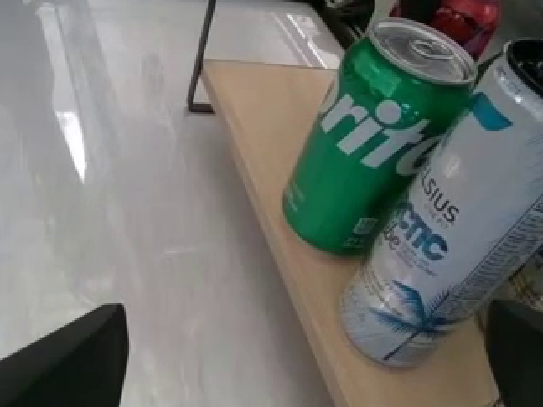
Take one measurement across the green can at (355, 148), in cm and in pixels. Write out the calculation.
Actual size ≈ 13.0 cm
Edges: (296, 231), (438, 34)
Size in the image = √((438 - 296)² + (231 - 34)²) = 243 px
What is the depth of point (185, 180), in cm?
40.4
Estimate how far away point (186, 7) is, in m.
0.588
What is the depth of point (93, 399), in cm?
8.7
